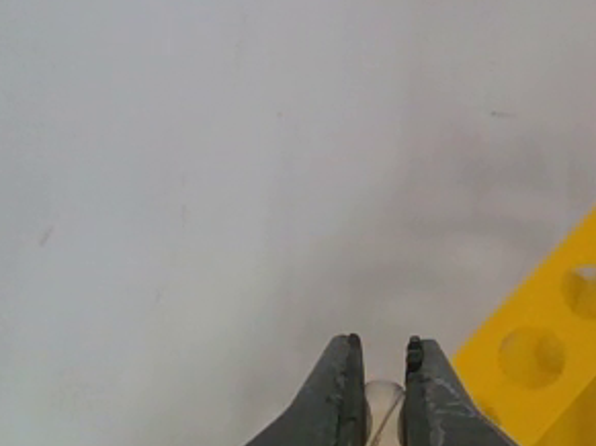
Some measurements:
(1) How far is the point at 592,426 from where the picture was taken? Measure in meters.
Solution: approx. 0.342 meters
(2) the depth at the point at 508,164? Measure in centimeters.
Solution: approx. 41.0 centimeters
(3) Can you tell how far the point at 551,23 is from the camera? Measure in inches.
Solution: approx. 17.4 inches
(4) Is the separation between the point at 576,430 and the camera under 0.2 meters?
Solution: no
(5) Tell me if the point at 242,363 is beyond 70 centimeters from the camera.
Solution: no
